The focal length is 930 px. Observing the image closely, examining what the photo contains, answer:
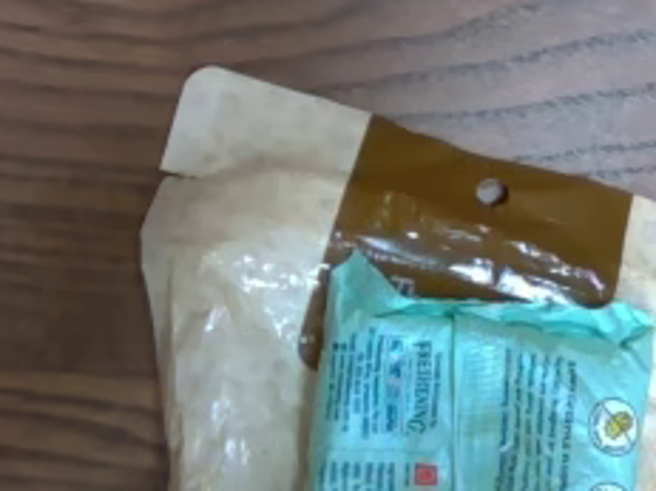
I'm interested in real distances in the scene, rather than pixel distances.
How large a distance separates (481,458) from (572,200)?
72 mm

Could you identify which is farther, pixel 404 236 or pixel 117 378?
pixel 117 378

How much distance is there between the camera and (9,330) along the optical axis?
24.4cm

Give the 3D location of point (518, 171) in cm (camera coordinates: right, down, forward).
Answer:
(4.8, -1.9, 23.0)

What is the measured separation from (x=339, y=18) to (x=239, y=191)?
5.0cm

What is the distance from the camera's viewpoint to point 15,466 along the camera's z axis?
246 mm

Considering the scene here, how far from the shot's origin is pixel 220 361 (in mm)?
216

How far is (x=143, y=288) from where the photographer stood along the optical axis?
0.791 feet

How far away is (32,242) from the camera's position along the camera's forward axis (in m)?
0.24

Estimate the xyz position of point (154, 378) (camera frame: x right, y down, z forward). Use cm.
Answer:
(-4.1, 3.4, 24.2)

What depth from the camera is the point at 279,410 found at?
0.21 meters

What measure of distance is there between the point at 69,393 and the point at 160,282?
0.04 m

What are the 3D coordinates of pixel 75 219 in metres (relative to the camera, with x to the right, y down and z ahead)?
(-0.058, -0.005, 0.241)

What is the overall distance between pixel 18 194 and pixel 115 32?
45 mm

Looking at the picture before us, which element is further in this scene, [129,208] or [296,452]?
[129,208]

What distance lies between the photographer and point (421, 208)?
221mm

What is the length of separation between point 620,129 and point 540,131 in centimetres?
2.1

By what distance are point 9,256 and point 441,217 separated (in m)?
0.10

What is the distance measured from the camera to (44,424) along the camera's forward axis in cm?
24.5

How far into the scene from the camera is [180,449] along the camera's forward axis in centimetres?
21.4

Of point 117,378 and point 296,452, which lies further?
point 117,378
